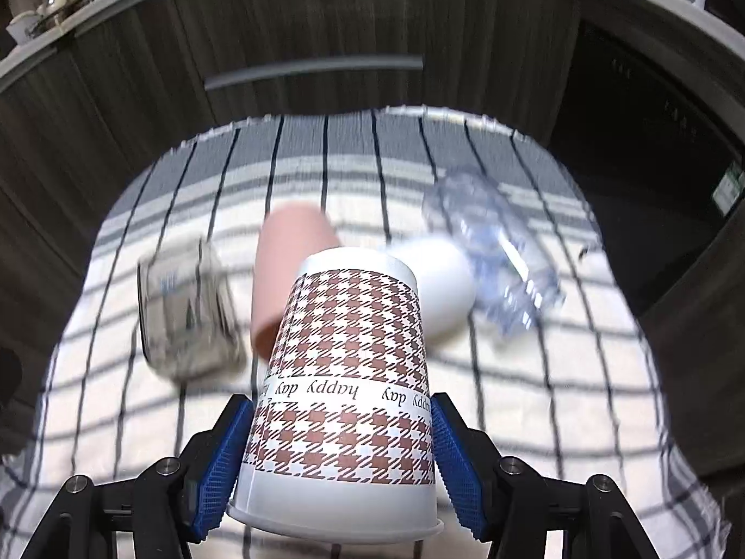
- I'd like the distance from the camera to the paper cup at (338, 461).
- Looks like 3.0 inches.
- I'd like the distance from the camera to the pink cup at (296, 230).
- Looks like 8.5 inches.
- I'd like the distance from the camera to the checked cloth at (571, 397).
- Looks like 7.8 inches.
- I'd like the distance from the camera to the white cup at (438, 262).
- Looks like 7.6 inches.
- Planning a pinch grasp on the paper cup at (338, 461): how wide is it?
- My estimate is 2.1 inches.
